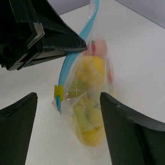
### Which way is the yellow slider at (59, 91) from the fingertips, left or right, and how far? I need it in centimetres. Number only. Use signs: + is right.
-1.1

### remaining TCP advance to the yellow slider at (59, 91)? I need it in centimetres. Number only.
1.7

